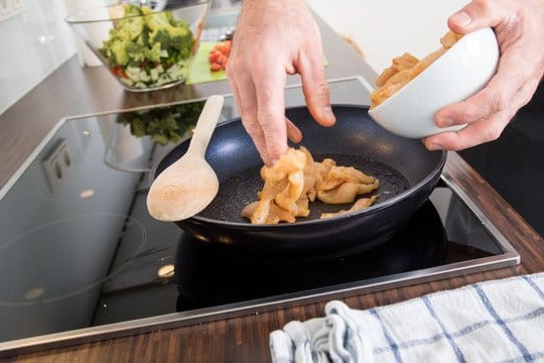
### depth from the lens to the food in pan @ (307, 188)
Roughly 76.1 centimetres.

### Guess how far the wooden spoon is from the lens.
Roughly 72.2 centimetres.

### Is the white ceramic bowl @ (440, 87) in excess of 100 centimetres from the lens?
Nope.

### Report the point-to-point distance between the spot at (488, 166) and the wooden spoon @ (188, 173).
Roughly 51.8 centimetres.

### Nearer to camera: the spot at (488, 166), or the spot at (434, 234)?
The spot at (434, 234).

